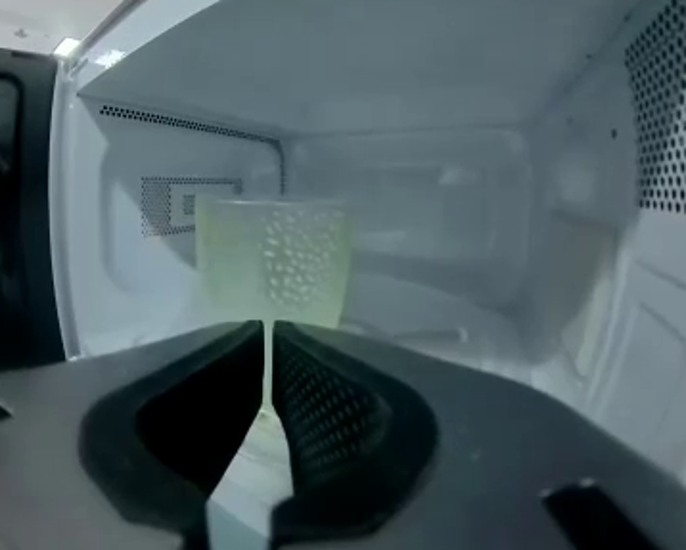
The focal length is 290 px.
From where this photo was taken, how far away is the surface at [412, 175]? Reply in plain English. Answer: The surface at [412, 175] lies at roughly 317 millimetres from the camera.
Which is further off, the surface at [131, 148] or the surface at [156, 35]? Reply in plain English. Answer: Depth comparison of the surface at [131, 148] and the surface at [156, 35]: the farther is the surface at [131, 148].
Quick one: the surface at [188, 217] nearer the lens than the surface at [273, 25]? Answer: no
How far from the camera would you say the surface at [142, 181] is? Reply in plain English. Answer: The depth at the surface at [142, 181] is 192 millimetres.
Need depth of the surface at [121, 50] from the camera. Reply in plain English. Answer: The surface at [121, 50] lies at roughly 81 millimetres from the camera.
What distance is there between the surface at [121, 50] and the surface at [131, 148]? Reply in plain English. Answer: The direct distance between the surface at [121, 50] and the surface at [131, 148] works out to 103 millimetres.
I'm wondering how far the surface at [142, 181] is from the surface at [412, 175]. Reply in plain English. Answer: The actual distance between the surface at [412, 175] and the surface at [142, 181] is close to 280 millimetres.
